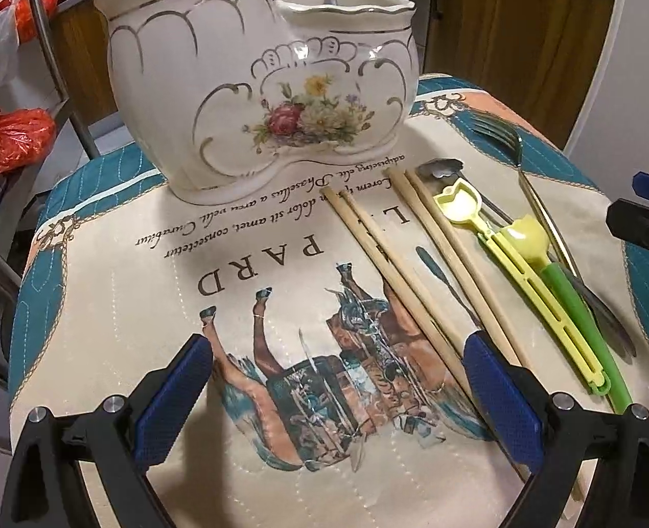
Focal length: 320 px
Question: How far away from the viewer does the spot at (362, 509) sit?
(1) 8.4 centimeters (2) 17.3 centimeters
Answer: 1

Question: Can you tell me whether the spot at (467, 122) or the spot at (368, 250) is closer to the camera?
(1) the spot at (368, 250) (2) the spot at (467, 122)
Answer: 1

Question: How far off is the spot at (574, 141) from whoever took this picture?
(1) 124.0 centimeters (2) 264.2 centimeters (3) 58.2 centimeters (4) 27.3 centimeters
Answer: 4

Question: Using depth, how far is the spot at (570, 289) from the spot at (368, 250)?
(1) 5.3 centimeters (2) 19.8 centimeters (3) 10.2 centimeters
Answer: 3

